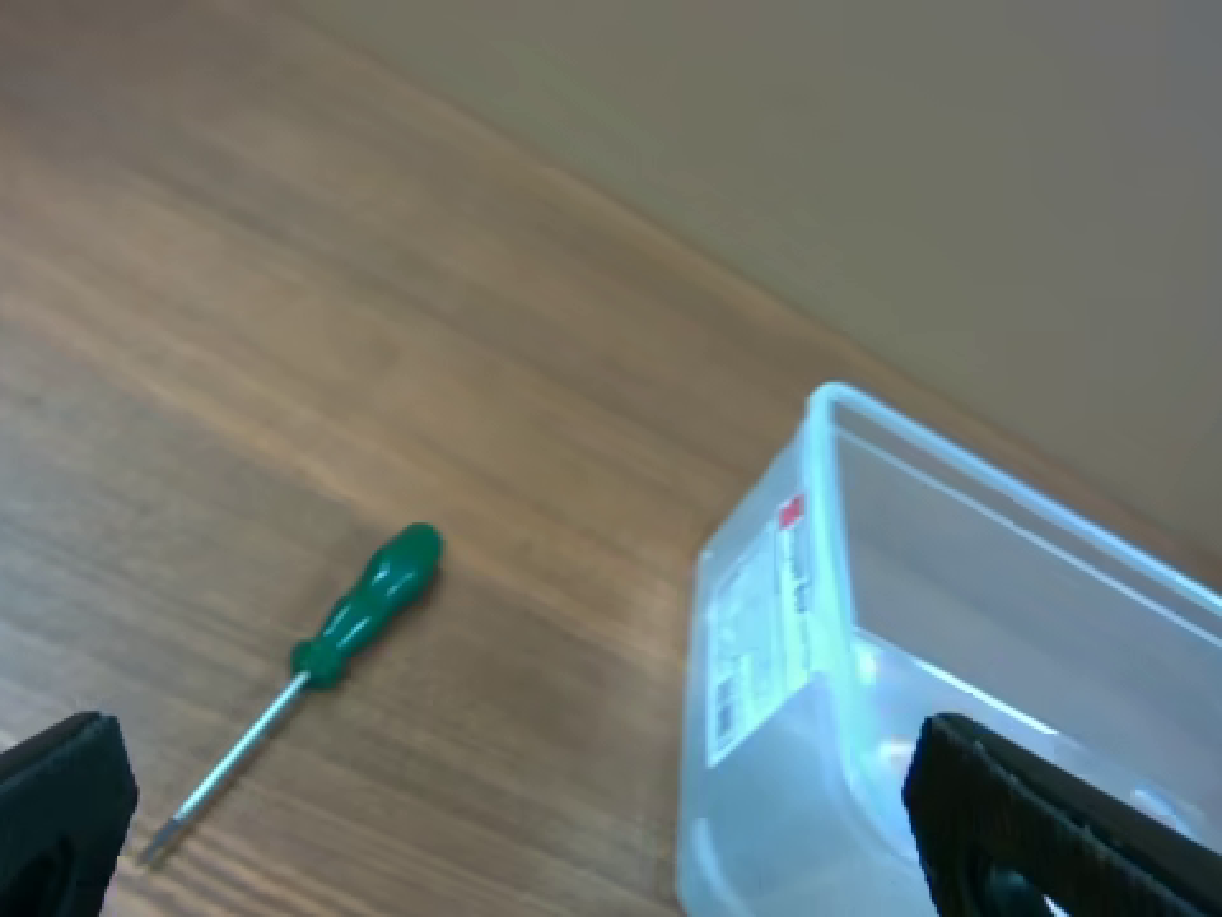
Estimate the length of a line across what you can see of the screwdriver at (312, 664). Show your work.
Real size ~ 12.4 cm
Opposite edges: (168, 818), (437, 532)
Size in pixels = sqrt((437 - 168)**2 + (818 - 532)**2) = 393 px
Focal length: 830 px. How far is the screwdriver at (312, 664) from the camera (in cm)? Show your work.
Depth = focal length * real size / size in pixels = 830 * 12.4 / 393 = 26.2 cm
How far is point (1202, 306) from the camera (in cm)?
55.4
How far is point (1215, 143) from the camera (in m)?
0.496
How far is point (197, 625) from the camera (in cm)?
24.7
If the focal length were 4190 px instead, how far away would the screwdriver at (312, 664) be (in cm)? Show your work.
Depth = focal length * real size / size in pixels = 4190 * 12.4 / 393 = 132.2 cm
